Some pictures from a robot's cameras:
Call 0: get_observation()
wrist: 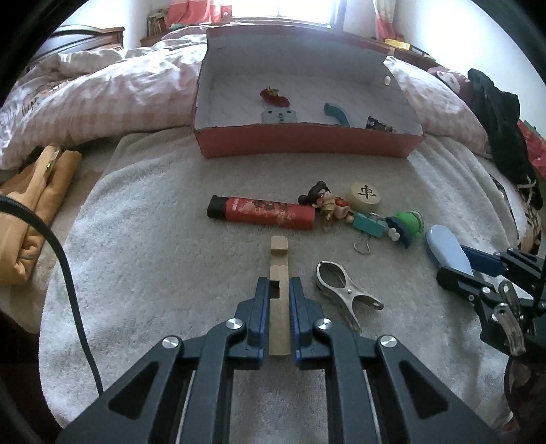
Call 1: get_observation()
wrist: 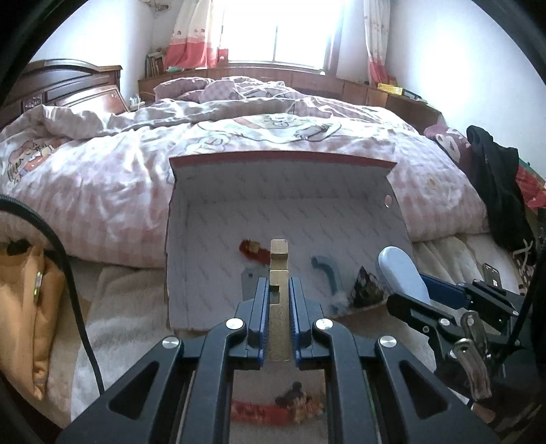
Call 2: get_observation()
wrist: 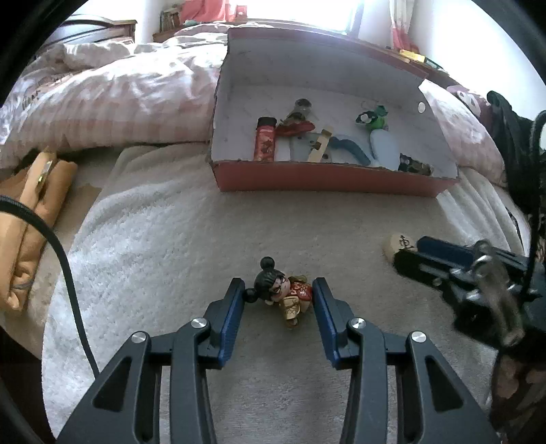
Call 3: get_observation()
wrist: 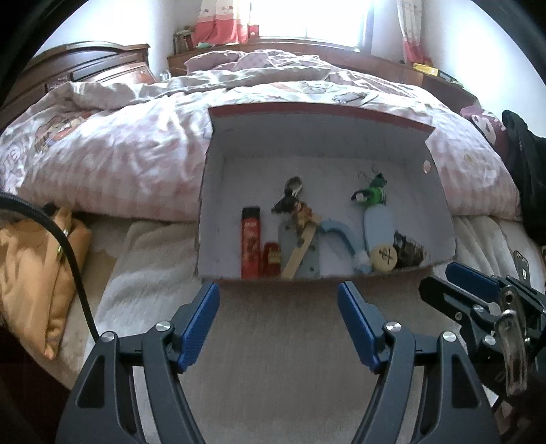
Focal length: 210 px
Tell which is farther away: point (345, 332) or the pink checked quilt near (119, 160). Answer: pink checked quilt near (119, 160)
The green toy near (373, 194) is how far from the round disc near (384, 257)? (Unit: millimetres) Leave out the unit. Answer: 73
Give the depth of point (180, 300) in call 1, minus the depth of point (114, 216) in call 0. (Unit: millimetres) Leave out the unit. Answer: 36
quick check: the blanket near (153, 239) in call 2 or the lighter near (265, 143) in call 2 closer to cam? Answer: blanket
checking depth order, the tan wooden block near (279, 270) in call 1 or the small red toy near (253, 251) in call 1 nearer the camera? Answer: tan wooden block
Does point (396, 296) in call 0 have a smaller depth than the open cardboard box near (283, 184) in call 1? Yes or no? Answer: yes
